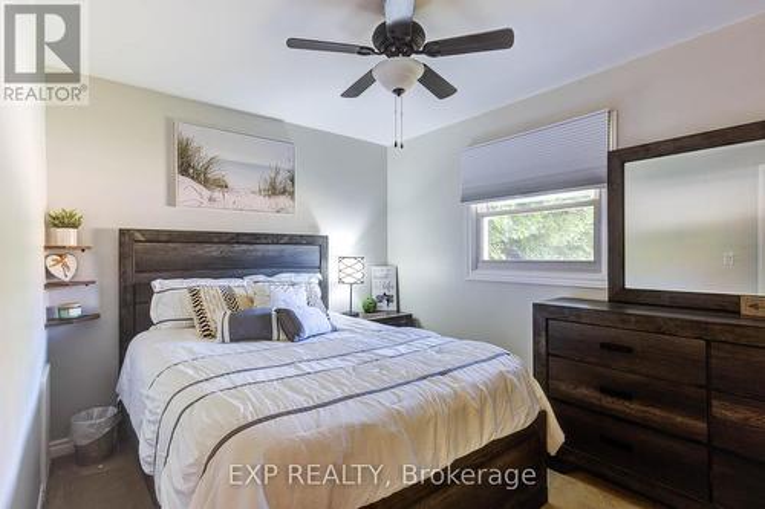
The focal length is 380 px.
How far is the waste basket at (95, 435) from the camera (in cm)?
236.7
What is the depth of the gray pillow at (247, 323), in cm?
230.1
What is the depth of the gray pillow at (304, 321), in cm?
240.4
